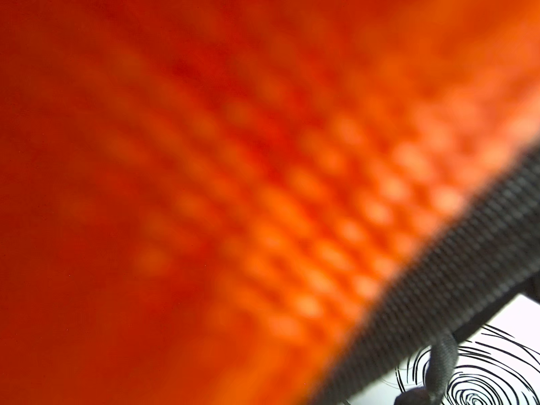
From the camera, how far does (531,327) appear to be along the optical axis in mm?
420

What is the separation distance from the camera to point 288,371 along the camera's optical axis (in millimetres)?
62

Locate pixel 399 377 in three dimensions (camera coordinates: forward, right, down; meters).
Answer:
(0.566, 0.334, 0.424)

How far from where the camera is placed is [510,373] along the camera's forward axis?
1.450ft

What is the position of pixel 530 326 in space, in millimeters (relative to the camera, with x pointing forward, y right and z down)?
(421, 510, 226)

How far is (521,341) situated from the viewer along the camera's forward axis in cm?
42.9

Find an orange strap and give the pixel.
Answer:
[200, 175]

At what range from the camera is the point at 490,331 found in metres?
0.455

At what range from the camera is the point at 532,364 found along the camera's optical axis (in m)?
0.423

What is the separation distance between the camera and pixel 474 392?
0.479 meters

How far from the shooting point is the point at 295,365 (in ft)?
0.205

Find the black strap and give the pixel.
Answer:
(481, 245)
